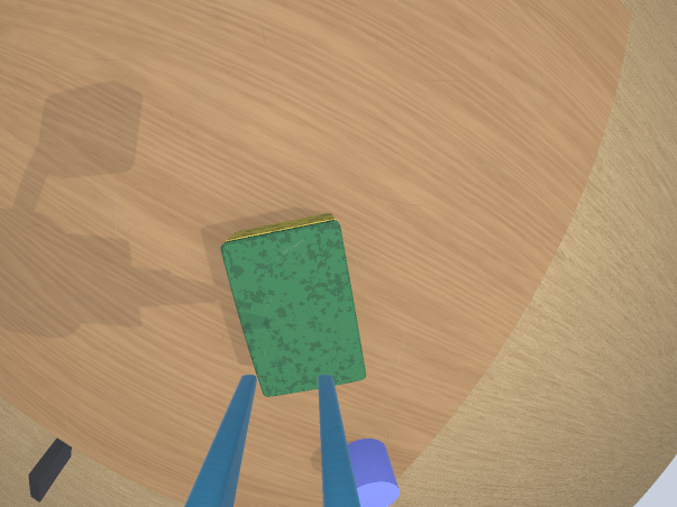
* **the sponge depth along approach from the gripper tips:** 4.7 cm
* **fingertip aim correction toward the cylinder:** right 4.9 cm / down 11.4 cm
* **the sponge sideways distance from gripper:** right 0.2 cm
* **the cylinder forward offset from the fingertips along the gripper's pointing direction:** 4.6 cm
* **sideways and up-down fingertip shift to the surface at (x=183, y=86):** left 6.3 cm / up 12.5 cm
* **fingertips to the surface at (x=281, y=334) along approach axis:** 4.7 cm
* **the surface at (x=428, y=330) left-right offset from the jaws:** right 8.5 cm
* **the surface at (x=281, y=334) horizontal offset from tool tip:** left 0.6 cm
